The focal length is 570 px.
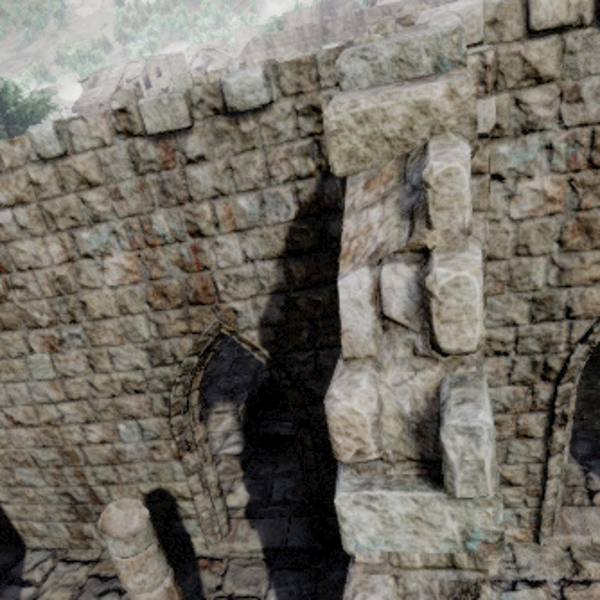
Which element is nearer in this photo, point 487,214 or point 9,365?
point 487,214

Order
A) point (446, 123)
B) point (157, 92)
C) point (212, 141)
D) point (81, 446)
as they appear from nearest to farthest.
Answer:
point (446, 123)
point (212, 141)
point (81, 446)
point (157, 92)

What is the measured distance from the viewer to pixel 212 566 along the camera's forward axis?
29.4 feet

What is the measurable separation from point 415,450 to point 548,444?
5.64m

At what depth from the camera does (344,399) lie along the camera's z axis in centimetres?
254

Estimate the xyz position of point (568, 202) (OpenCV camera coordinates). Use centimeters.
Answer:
(277, -96, 637)

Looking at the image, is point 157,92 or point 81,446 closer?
point 81,446

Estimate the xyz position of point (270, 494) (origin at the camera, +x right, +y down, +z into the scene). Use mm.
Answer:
(-574, 3705, 10396)

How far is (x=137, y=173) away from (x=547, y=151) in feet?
14.7

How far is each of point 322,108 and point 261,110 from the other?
2.17 feet

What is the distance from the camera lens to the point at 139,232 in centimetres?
732

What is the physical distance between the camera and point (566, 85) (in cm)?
603

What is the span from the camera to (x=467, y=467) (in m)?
2.30

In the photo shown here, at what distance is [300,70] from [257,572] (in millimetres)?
7090

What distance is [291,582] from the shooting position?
27.3 ft

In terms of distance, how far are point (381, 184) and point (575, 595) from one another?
698cm

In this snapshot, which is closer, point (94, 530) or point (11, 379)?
point (11, 379)

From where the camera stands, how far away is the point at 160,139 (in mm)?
6859

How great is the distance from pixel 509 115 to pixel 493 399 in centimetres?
331

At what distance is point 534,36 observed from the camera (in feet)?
19.5

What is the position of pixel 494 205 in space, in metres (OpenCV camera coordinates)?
(2.06, -0.95, 6.50)

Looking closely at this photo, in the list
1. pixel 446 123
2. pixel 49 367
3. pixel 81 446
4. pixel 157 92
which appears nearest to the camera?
pixel 446 123

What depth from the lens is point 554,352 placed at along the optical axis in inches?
275
